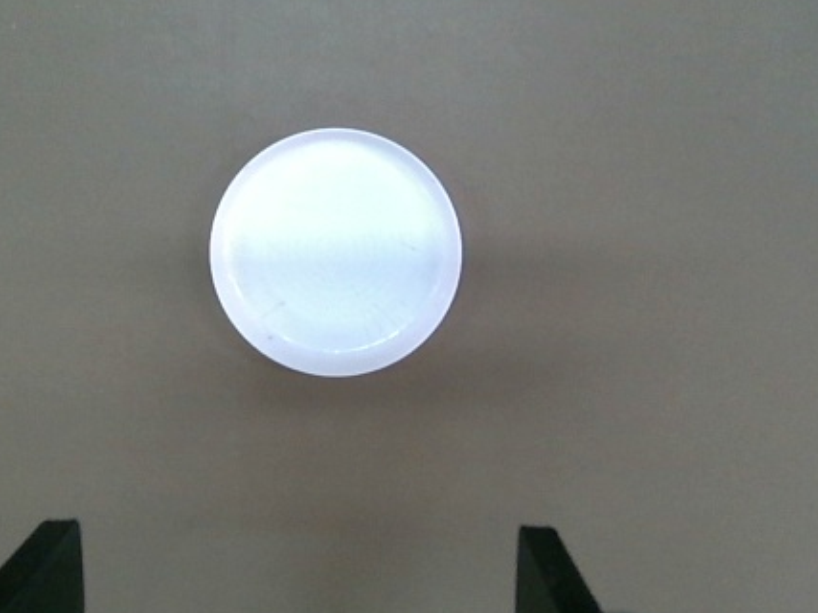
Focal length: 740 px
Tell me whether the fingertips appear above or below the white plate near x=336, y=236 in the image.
below
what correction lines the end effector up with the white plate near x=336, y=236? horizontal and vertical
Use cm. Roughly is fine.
0 to the right, 4 up
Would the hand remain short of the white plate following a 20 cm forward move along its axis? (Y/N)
Y
